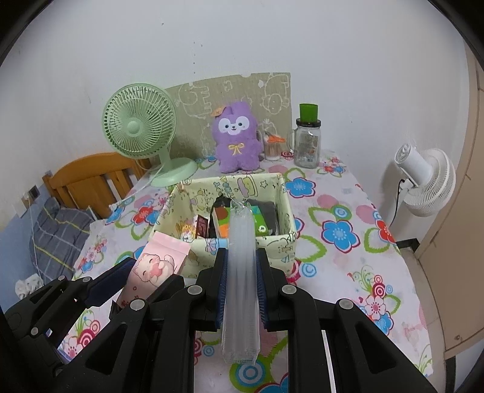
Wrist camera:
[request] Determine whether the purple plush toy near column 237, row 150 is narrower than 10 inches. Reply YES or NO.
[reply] YES
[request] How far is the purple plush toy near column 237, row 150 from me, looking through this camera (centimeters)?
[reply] 51.0 centimeters
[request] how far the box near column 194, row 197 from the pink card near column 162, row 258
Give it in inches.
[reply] 9.3 inches
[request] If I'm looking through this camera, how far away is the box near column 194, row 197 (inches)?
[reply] 14.1 inches
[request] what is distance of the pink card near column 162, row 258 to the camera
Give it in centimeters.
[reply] 13.0 centimeters
